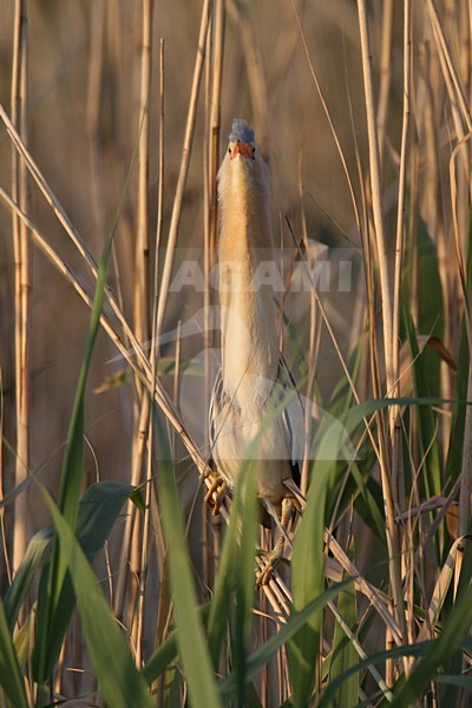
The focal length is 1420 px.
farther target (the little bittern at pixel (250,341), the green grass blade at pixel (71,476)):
little bittern
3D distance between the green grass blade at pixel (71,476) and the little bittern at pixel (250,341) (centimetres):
27
